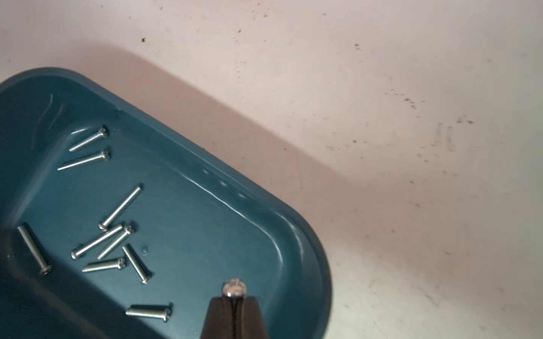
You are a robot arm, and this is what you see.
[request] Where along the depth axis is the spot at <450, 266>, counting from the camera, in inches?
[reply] The spot at <450, 266> sits about 9.1 inches away.
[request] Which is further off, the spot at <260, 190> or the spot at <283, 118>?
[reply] The spot at <283, 118>, I'd say.
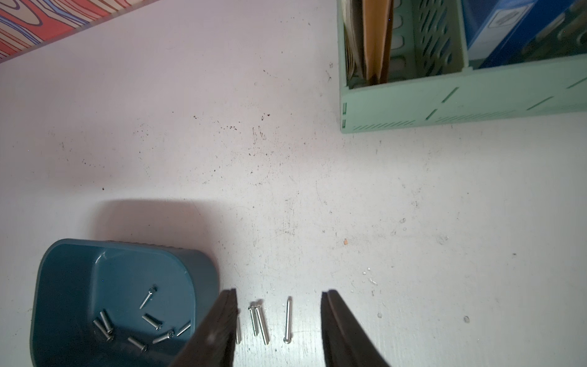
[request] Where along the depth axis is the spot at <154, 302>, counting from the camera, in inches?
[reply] The spot at <154, 302> sits about 11.1 inches away.
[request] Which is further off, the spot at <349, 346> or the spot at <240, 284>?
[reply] The spot at <240, 284>, I'd say.
